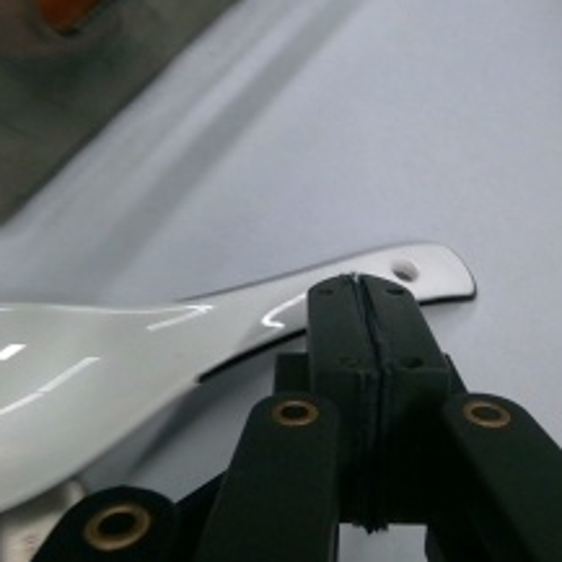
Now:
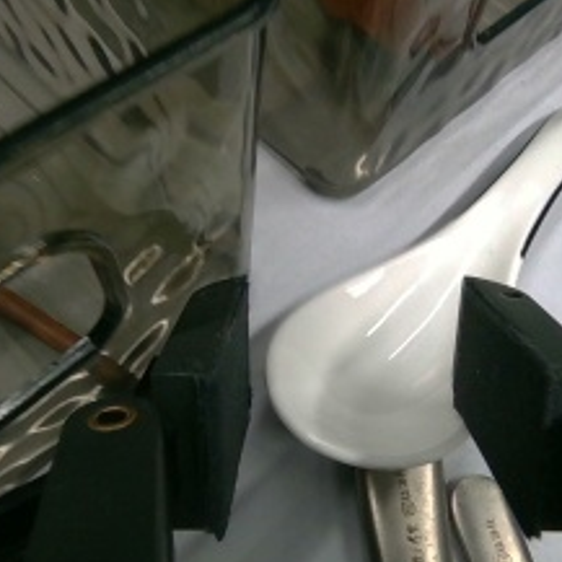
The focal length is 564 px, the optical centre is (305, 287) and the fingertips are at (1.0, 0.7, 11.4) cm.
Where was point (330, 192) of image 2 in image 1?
out of view
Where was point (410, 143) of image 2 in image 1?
[58, 153]
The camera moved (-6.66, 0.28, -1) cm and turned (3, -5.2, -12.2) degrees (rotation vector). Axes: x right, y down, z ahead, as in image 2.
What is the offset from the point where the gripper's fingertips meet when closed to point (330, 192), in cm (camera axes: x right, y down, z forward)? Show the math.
Match in image 1: out of view, so can't triangulate
Depth by eye ≈ 14.6 cm
Right of the camera = (x - centre x) * depth / focal length = (330 - 305) * 14.6 / 564 = 0.6 cm
Down from the camera = (y - centre y) * depth / focal length = (192 - 287) * 14.6 / 564 = -2.5 cm
From the fingertips = (right, down, depth) - fingertips = (0.6, -2.5, 14.6) - (1.0, 0.7, 11.4) = (-0.4, -3.2, 3.2) cm
Between the fingers? no
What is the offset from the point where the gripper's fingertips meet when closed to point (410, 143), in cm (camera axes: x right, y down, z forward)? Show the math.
Match in image 1: (58, 153)
Lens distortion: small
With the camera's turn undone = (58, 153) rotated by (-3, 5.2, 12.2) degrees = (148, 146)
Shift in x = 148 - 410 = -262 px
Pixels from centre = 148 - 305 = -157 px
Depth = (focal length * move right - pixels from centre * move ahead) / shift = (564 * (-6.66) - (-157) * (-1)) / (-262) = (-3756.24 - 157) / (-262) = -3913.24 / (-262) = 14.9 cm
Right of the camera = (x - centre x) * depth / focal length = (410 - 305) * 14.9 / 564 = 2.8 cm
Down from the camera = (y - centre y) * depth / focal length = (143 - 287) * 14.9 / 564 = -3.8 cm
From the fingertips = (right, down, depth) - fingertips = (2.8, -3.8, 14.9) - (1.0, 0.7, 11.4) = (1.8, -4.5, 3.5) cm
Between the fingers? no
